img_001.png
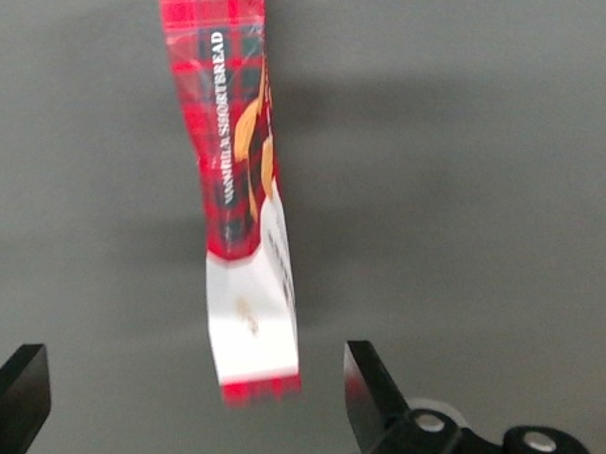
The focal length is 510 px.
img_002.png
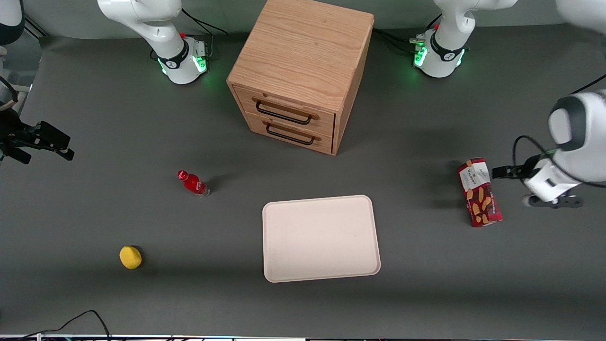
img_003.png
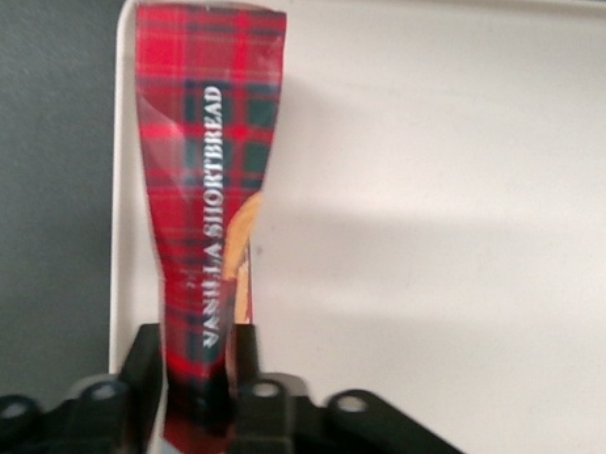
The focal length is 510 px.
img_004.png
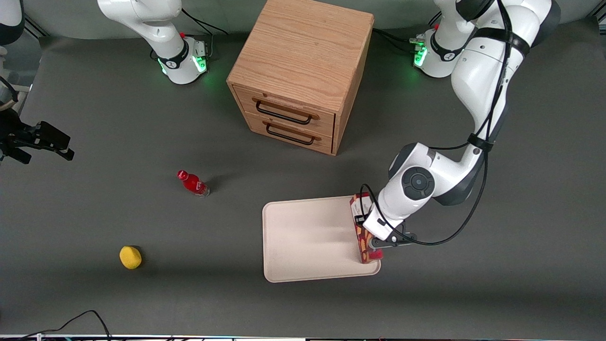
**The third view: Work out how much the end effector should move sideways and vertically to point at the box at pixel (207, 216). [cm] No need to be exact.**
1 centimetre to the right; 5 centimetres up

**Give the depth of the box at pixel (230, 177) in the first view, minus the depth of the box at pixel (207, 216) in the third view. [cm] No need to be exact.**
9 centimetres

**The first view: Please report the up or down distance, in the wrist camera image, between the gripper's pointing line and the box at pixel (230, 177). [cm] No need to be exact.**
4 centimetres up

